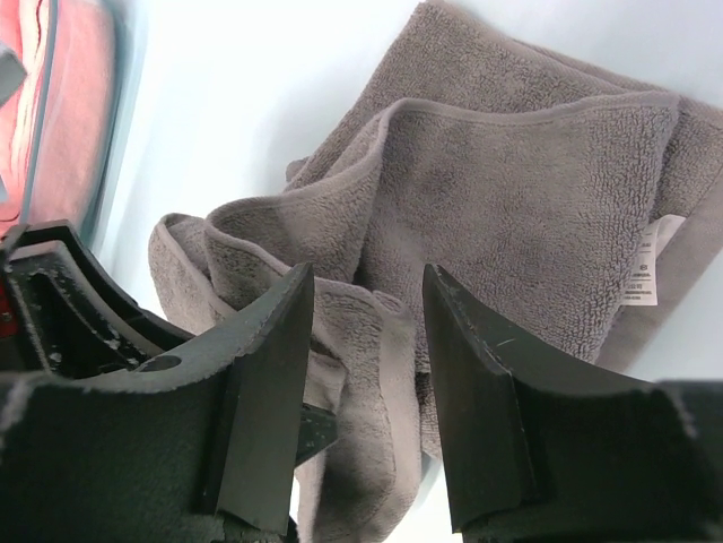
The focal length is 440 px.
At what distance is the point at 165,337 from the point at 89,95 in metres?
0.38

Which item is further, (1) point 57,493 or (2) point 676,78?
(2) point 676,78

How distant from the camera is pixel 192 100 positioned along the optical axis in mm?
407

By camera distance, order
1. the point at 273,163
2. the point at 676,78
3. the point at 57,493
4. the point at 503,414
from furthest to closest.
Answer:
the point at 273,163 → the point at 676,78 → the point at 503,414 → the point at 57,493

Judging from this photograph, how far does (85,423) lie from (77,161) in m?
0.50

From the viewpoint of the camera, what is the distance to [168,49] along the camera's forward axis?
0.43 m

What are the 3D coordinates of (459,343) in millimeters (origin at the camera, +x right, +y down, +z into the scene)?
(20, 21, 94)

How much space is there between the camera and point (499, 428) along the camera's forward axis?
0.221ft

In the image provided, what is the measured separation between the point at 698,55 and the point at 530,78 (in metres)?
0.07

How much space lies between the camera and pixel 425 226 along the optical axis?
0.23m

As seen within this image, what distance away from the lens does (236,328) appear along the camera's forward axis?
0.303ft

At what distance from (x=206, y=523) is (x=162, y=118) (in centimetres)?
44.5

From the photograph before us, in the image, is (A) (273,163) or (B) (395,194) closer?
(B) (395,194)

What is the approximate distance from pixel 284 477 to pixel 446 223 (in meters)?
0.15

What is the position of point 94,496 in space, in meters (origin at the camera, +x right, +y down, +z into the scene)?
(-0.026, 0.024, 0.040)

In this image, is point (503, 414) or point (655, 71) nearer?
point (503, 414)

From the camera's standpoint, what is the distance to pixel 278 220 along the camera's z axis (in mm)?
196

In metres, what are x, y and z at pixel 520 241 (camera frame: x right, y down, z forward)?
(0.072, -0.003, 0.203)

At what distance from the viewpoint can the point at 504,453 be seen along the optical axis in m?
0.07

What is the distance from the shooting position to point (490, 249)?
0.689 ft

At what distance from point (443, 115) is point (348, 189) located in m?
0.07

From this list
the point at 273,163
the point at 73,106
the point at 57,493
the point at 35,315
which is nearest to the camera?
the point at 57,493

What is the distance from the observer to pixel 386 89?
25.2 centimetres
